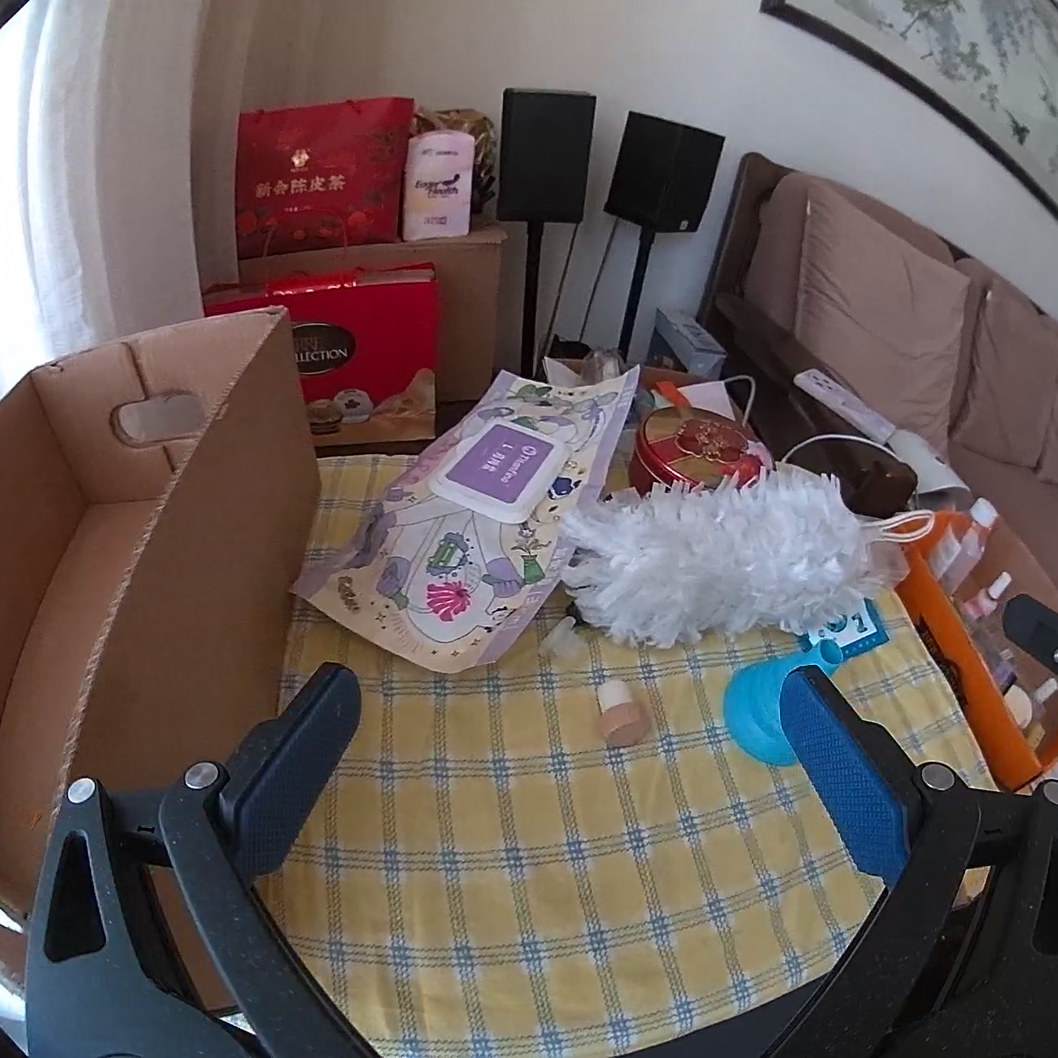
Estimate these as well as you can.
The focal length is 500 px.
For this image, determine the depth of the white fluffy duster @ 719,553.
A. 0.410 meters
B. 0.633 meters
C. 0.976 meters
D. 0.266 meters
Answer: D.
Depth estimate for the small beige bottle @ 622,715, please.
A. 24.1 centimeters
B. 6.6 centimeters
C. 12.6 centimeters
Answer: A.
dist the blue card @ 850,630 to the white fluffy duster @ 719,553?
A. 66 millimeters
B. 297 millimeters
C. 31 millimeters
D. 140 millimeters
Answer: D.
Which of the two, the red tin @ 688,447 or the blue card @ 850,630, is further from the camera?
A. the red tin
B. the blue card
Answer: A.
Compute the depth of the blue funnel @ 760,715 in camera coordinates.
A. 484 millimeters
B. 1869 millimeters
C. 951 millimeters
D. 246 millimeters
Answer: D.
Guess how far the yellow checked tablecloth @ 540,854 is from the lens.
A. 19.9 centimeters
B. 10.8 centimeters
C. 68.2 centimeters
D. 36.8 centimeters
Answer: A.
